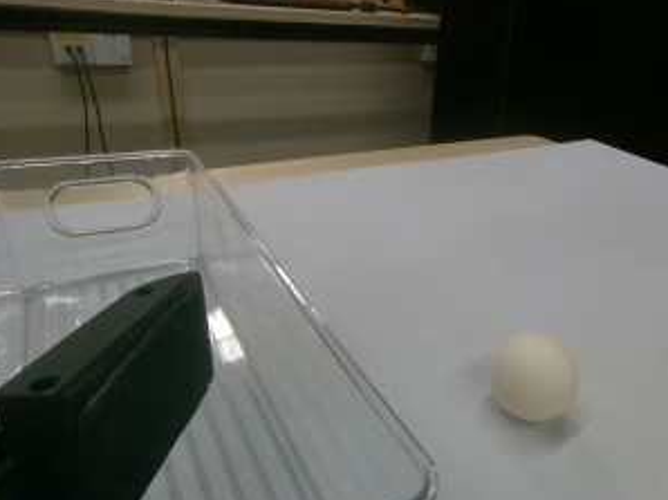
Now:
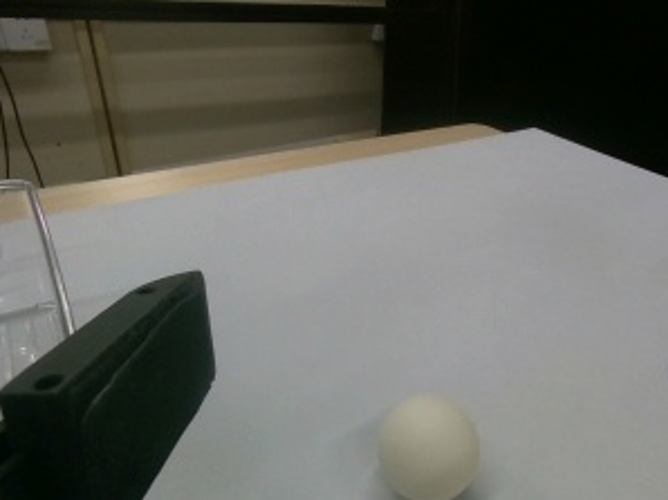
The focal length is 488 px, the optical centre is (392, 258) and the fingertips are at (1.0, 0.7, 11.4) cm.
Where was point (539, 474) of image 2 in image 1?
[624, 412]
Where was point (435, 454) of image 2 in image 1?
[545, 374]
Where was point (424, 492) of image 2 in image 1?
[532, 409]
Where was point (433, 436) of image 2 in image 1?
[543, 361]
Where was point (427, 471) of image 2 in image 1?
[537, 389]
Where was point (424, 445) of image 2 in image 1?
[536, 367]
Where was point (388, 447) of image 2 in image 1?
[504, 370]
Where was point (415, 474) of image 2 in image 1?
[525, 392]
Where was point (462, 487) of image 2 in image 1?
[563, 409]
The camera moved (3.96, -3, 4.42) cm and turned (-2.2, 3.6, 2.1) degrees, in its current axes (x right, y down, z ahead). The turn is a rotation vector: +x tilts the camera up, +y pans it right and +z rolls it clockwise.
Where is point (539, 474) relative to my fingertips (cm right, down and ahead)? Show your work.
In image 1: (624, 412)
Lens distortion: small
Without the rotation = (624, 412) rotated by (2.2, -3.6, -2.1) degrees = (590, 380)
Parallax in y = 380 - 474 = -94 px
Pixels from centre = 380 - 258 = 122 px
Depth = (focal length * move down - pixels from centre * move ahead) / parallax = (488 * (-3) - 122 * 4.42) / (-94) = (-1464 - 539.24) / (-94) = -2003.24 / (-94) = 21.3 cm
Right of the camera = (x - centre x) * depth / focal length = (539 - 392) * 21.3 / 488 = 6.4 cm
Down from the camera = (y - centre y) * depth / focal length = (474 - 258) * 21.3 / 488 = 9.4 cm
Offset = (right, down, depth) - fingertips = (6.4, 9.4, 21.3) - (1.0, 0.7, 11.4) = (5.4, 8.7, 9.9) cm
Is that point where the fingertips would close? no
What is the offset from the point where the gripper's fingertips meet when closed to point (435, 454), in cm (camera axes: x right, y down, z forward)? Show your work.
In image 1: (545, 374)
Lens distortion: small
Without the rotation = (545, 374) rotated by (2.2, -3.6, -2.1) degrees = (515, 348)
Parallax in y = 348 - 454 = -106 px
Pixels from centre = 348 - 258 = 90 px
Depth = (focal length * move down - pixels from centre * move ahead) / parallax = (488 * (-3) - 90 * 4.42) / (-106) = (-1464 - 397.8) / (-106) = -1861.8 / (-106) = 17.6 cm
Right of the camera = (x - centre x) * depth / focal length = (435 - 392) * 17.6 / 488 = 1.6 cm
Down from the camera = (y - centre y) * depth / focal length = (454 - 258) * 17.6 / 488 = 7.1 cm
Offset = (right, down, depth) - fingertips = (1.6, 7.1, 17.6) - (1.0, 0.7, 11.4) = (0.6, 6.4, 6.2) cm
Is that point where the fingertips would close? no
